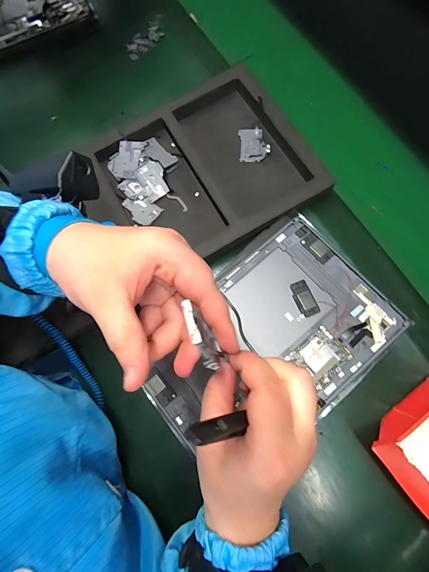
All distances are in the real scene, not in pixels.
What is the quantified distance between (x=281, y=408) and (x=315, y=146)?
418mm

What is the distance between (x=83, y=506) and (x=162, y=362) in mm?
136

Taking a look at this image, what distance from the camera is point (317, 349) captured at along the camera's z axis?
313 millimetres

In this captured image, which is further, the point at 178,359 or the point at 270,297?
the point at 270,297

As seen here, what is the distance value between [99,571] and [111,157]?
0.414 meters

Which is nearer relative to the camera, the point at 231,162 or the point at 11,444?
the point at 11,444

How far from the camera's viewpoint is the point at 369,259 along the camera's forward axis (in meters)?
0.363

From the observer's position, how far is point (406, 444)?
0.301m

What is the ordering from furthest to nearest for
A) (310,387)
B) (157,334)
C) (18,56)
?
(18,56), (157,334), (310,387)

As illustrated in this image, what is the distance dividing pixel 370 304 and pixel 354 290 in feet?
0.070

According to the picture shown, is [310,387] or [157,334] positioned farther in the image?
[157,334]

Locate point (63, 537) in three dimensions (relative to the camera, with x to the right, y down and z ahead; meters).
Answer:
(-0.098, 0.164, 0.194)

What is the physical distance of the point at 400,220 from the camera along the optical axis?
42.8cm

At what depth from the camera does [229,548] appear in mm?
176

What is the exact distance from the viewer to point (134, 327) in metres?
0.161

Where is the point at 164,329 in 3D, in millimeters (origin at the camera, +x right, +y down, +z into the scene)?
(-33, 28, 194)

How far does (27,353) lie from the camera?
1.072 feet

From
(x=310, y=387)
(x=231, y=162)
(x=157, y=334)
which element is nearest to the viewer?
(x=310, y=387)

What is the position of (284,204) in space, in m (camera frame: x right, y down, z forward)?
(0.082, -0.095, 0.349)

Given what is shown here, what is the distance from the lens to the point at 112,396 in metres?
0.341

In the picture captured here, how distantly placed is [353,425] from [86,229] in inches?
12.72

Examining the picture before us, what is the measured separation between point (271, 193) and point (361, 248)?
12.9 cm

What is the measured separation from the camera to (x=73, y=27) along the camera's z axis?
0.480m
